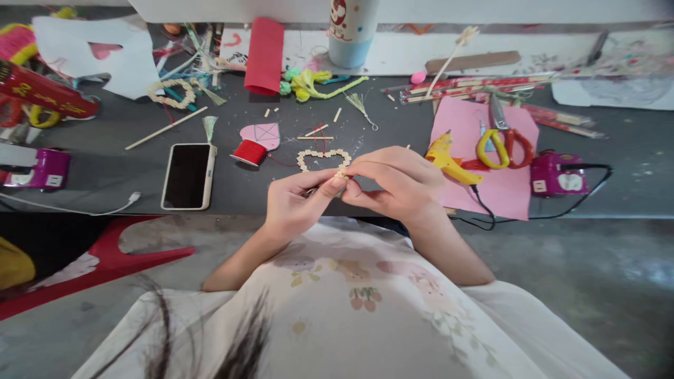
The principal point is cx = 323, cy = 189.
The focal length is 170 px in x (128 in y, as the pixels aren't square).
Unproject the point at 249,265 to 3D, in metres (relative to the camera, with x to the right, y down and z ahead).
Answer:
(-0.091, 0.125, 0.205)

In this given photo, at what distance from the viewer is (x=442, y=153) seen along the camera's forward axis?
306 millimetres

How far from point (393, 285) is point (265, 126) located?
1.271ft

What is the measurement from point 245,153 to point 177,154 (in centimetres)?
14.8

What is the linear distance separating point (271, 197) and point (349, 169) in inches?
3.22

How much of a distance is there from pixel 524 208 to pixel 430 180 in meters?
0.374

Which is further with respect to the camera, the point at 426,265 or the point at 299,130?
the point at 299,130

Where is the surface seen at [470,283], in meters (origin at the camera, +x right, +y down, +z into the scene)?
(0.190, 0.162, 0.215)

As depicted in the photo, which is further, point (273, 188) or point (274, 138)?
point (274, 138)

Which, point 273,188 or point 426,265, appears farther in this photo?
point 426,265

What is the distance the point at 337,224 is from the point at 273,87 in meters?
0.386

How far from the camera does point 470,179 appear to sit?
1.000 feet

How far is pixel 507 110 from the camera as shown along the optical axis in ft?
1.108

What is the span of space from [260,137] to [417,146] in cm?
31.5

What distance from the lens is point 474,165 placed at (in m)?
0.325

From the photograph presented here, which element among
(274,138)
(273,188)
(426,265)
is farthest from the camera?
(274,138)

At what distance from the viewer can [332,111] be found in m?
0.340

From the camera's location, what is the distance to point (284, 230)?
6.57 inches

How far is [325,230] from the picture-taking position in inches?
12.26

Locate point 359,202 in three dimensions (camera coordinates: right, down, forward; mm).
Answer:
(34, 16, 157)

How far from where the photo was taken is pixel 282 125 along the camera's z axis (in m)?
0.337

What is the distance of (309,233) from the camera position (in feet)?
0.924

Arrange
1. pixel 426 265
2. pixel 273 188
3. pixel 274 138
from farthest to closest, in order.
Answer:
pixel 274 138 → pixel 426 265 → pixel 273 188
